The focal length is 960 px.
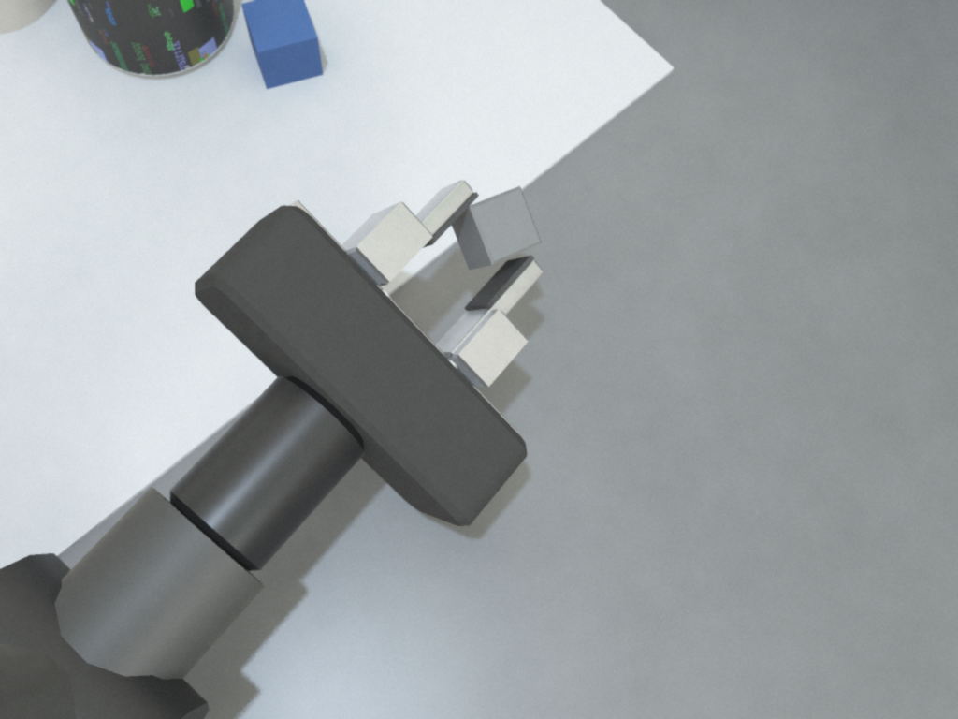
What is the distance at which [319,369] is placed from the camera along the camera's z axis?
1.019 feet

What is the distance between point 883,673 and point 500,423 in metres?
0.20

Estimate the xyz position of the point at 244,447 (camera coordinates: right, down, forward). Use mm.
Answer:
(-77, 29, 315)

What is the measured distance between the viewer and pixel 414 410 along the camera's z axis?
0.32m

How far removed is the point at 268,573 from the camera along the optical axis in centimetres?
39.9

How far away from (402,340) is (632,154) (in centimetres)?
20.8

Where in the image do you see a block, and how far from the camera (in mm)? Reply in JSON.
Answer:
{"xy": [283, 40], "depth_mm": 448}

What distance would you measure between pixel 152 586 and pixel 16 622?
0.04m

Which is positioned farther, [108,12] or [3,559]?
[108,12]

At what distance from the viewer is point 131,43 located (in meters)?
0.44

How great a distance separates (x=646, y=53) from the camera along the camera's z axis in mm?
494

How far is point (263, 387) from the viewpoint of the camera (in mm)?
422

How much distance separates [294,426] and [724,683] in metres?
0.21

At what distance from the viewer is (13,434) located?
16.06 inches

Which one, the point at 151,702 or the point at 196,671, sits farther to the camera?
the point at 196,671

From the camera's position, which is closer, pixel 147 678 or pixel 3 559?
pixel 147 678

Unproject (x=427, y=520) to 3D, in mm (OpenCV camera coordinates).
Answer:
(-22, 68, 410)

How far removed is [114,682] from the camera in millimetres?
284
